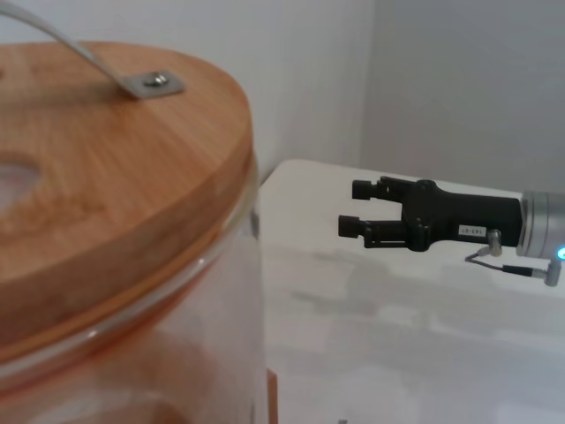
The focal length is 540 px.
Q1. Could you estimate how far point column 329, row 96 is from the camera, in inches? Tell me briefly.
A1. Point column 329, row 96 appears at a camera distance of 36.1in.

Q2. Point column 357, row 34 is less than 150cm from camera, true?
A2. yes

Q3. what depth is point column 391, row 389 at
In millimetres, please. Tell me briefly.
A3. In camera coordinates, point column 391, row 389 has a depth of 452mm.

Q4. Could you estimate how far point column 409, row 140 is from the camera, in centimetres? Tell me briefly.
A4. In camera coordinates, point column 409, row 140 has a depth of 117.2cm.

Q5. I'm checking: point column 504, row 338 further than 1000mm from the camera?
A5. no

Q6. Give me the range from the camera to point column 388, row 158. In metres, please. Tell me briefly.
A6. In camera coordinates, point column 388, row 158 has a depth of 1.212m.

